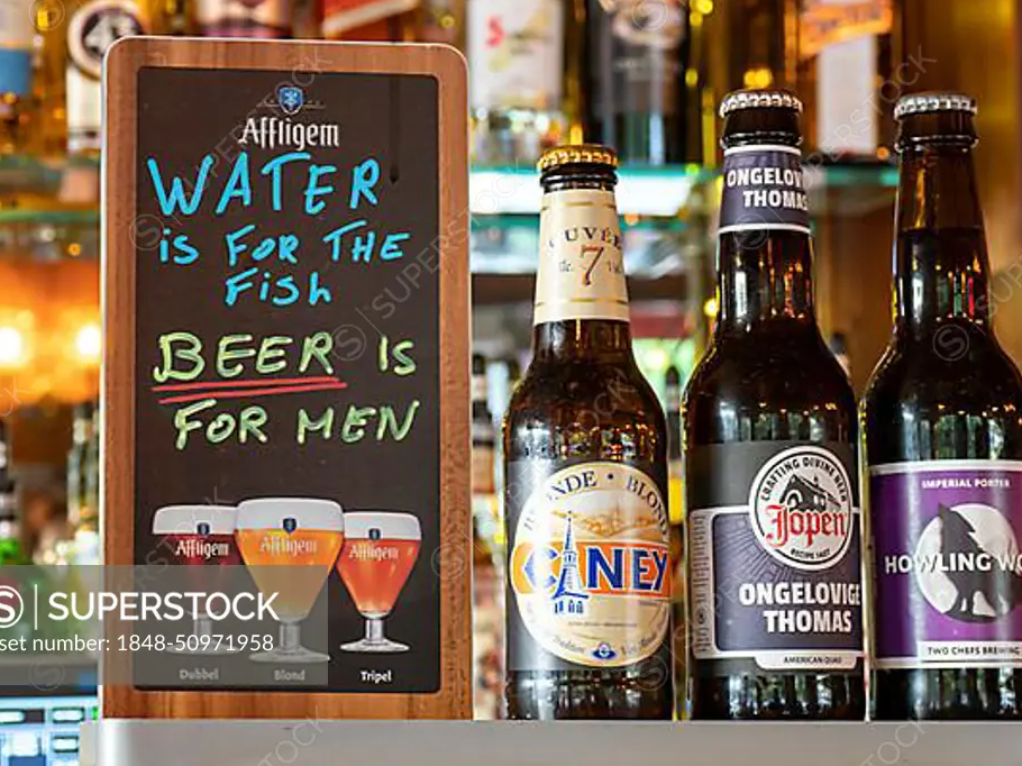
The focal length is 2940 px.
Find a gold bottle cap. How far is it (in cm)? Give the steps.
Location: (577, 155)
Edge pixels: (536, 162), (616, 153)
Size in the image = sqrt((616 - 536)^2 + (162 - 153)^2) = 81 px
Actual size: about 3.1 cm
Distance = focal length * actual size / size in the image = 2940 * 3.1 / 81 = 112.5 cm
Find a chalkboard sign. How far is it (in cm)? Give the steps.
Location: (295, 361)
Edge pixels: (263, 43), (328, 714)
Size in the image = sqrt((328 - 263)^2 + (714 - 43)^2) = 674 px
Actual size: about 25.1 cm
Distance = focal length * actual size / size in the image = 2940 * 25.1 / 674 = 109.5 cm
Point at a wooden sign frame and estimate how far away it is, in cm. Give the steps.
Location: (450, 361)
Edge pixels: (257, 43), (327, 714)
Size in the image = sqrt((327 - 257)^2 + (714 - 43)^2) = 675 px
Actual size: about 25.1 cm
Distance = focal length * actual size / size in the image = 2940 * 25.1 / 675 = 109.3 cm
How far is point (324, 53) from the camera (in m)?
1.119
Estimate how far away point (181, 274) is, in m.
1.091
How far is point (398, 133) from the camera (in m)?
1.119
